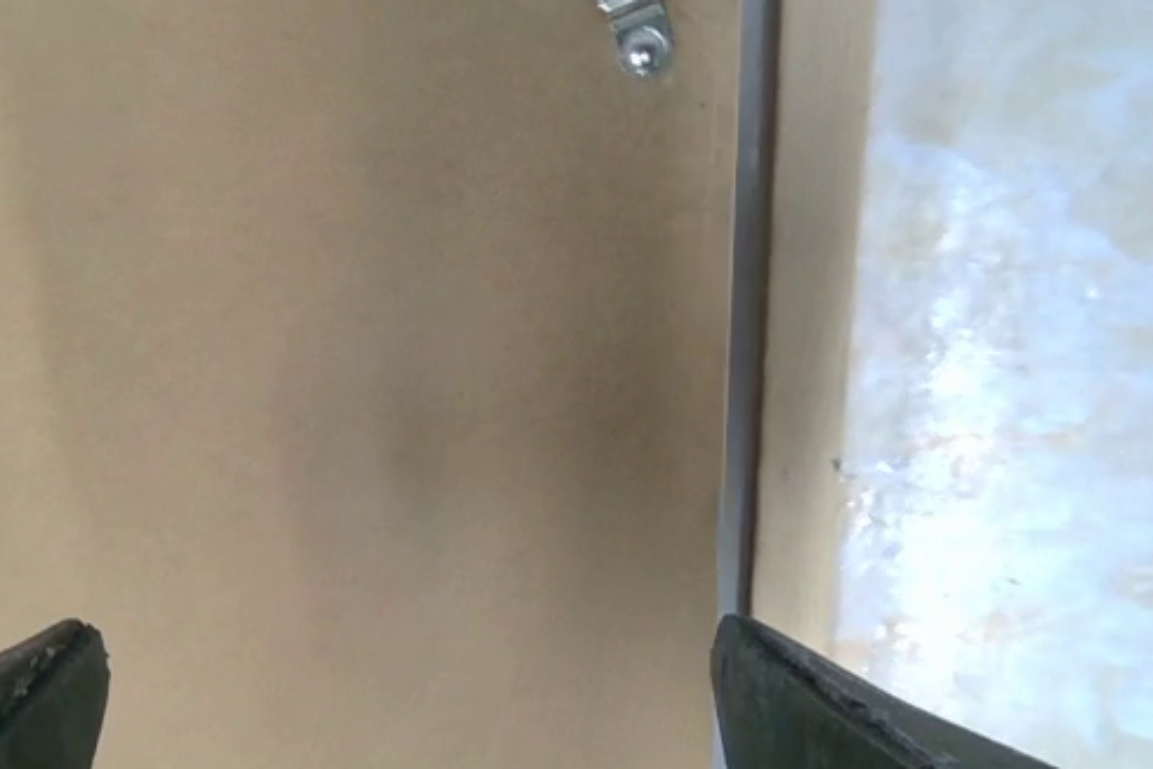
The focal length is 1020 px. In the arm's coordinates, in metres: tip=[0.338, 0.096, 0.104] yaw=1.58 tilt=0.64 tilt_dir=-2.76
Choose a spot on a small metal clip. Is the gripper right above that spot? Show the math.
Small metal clip: pixel (644, 27)
Spot straight below the gripper: (515, 485)
Error right in the picture ≈ 0.024 m
Error up in the picture ≈ 0.094 m
Picture right, in the arm's axes = (cos(yaw), sin(yaw)) = (cos(1.58), sin(1.58)) = (-0.009, 1.000)
Picture up, in the arm's axes = (-sin(yaw), cos(yaw)) = (-1.000, -0.009)
Move = error right * picture right + error up * picture up = 0.024 * (-0.009, 1.000) + 0.094 * (-1.000, -0.009) = (-0.094, 0.023) m
Target = tip + move = (0.338, 0.096) + (-0.094, 0.023) = (0.244, 0.119) m
Distance to move = sqrt((-0.094)^2 + 0.023^2) = 0.097 m
Lined up (within 0.02 m)? 0.097 >= 0.02, so no
